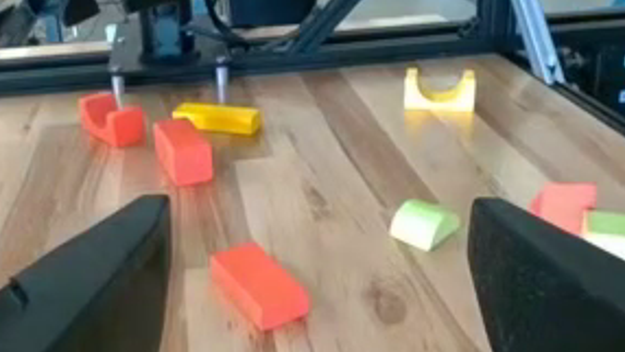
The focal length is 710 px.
distance point (7,344) and point (191,99)
(in centimetres) Leave out the unit.
62.3
Which one is closer up, point (191,99) or point (287,280)?
point (287,280)
Which of point (7,344) and point (420,171) is at the greater distance from the camera?
point (420,171)
depth from camera for point (602,202)
(in centimetres) Leave out the unit.
48.9
How much is the distance from point (420,171) to point (602,202), in centimetres? Leave out the unit.
12.4
What's the distance to point (278,42) from the camera position, in centimetres? Leave out the unit.
73.8
I want to know how far point (324,298) is from the camera. (in centimetres) Leave out the unit.
39.9
